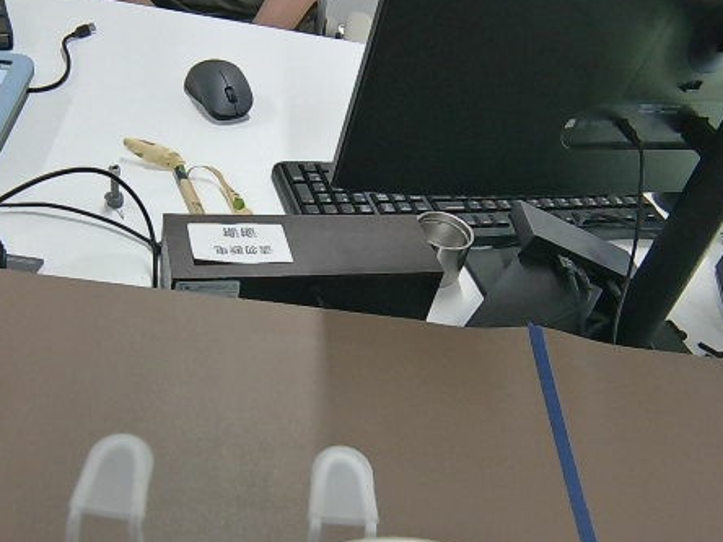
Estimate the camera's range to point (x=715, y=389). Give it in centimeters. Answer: 54.3 cm
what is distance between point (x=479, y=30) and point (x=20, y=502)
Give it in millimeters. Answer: 394 mm
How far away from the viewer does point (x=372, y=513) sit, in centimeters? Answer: 23.0 cm
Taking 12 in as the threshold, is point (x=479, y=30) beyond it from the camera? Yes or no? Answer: yes
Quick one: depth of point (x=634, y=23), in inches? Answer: 20.9 in
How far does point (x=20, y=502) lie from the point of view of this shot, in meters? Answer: 0.365 m
